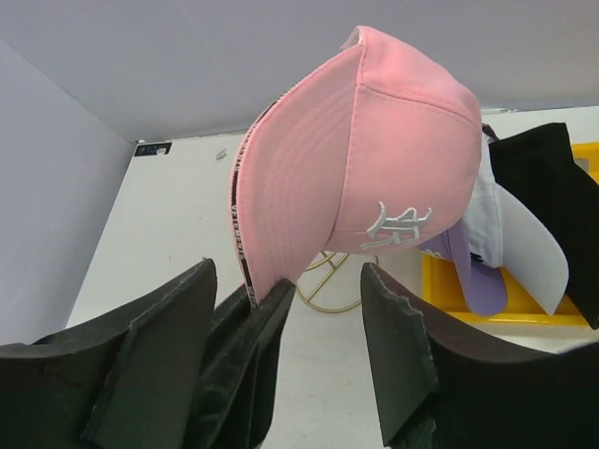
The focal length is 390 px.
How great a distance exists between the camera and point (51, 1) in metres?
0.645

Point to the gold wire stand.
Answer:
[328, 287]

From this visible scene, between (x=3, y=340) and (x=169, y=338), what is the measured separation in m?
0.865

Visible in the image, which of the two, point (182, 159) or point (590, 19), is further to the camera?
point (182, 159)

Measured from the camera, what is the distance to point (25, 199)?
2.550 ft

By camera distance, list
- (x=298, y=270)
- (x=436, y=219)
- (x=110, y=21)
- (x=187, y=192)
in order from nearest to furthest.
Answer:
(x=298, y=270)
(x=436, y=219)
(x=110, y=21)
(x=187, y=192)

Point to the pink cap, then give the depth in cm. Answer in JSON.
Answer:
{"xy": [373, 154], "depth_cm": 22.4}

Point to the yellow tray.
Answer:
(541, 307)

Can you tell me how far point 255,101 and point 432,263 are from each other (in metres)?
0.479

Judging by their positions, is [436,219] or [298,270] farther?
[436,219]

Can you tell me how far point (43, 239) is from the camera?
811mm

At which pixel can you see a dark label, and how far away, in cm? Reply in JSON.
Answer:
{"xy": [155, 149], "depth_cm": 94.4}

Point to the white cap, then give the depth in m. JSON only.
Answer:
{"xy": [522, 253], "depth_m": 0.416}

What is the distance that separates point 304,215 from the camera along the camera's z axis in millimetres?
200

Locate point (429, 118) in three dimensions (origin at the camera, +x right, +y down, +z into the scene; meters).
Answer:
(0.079, -0.064, 0.235)

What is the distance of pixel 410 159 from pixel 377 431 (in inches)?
16.86

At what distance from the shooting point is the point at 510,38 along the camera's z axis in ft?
1.815

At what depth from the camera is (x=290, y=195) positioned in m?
0.189

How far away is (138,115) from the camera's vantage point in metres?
0.896

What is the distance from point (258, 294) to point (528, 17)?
0.569 meters

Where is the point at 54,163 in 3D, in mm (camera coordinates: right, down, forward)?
(-523, -131, 828)

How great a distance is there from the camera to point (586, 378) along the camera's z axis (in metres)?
0.034
